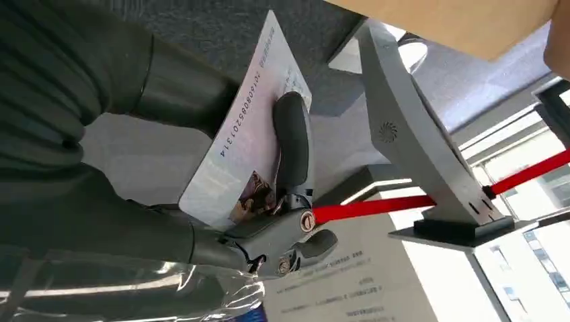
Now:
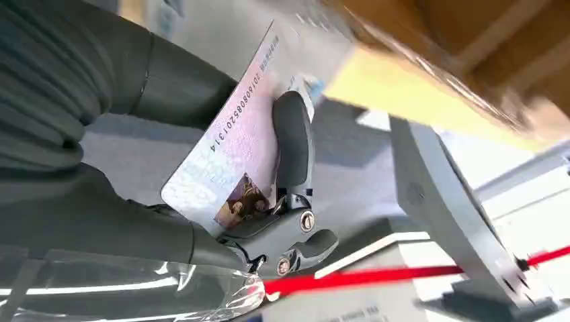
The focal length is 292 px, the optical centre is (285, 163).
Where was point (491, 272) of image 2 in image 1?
[459, 199]
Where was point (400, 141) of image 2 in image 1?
[371, 79]
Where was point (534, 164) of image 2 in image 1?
[503, 103]
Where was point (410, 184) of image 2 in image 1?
[383, 123]
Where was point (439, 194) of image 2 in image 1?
[410, 130]
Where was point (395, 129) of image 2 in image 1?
[366, 70]
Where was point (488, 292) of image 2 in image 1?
[455, 217]
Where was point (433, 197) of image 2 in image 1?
[405, 134]
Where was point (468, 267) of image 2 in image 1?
[438, 197]
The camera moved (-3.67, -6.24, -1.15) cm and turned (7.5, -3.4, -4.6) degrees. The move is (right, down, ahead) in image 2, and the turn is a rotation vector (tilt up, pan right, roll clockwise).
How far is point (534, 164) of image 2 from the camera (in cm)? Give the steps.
Match in image 1: (503, 103)
Lens distortion: small
Without the rotation = (503, 103) rotated by (-7.5, 3.4, 4.6) degrees = (531, 159)
Disparity in y = 159 − 164 = -5 px, too small to triangulate
Depth by eye ≈ 298.3 cm
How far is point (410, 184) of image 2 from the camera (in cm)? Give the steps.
Match in image 1: (383, 123)
Lens distortion: small
Without the rotation = (383, 123) rotated by (-7.5, 3.4, 4.6) degrees = (403, 170)
Disparity in y = 170 − 184 = -14 px
Pixels from centre = 170 − 163 = 7 px
Depth = (focal length × move down − pixels from centre × move ahead) / disparity = (292 × (-6.24) − 7 × (-1.15)) / (-14) = (-1822.08 − (-8.05)) / (-14) = -1814.03 / (-14) = 129.6 cm
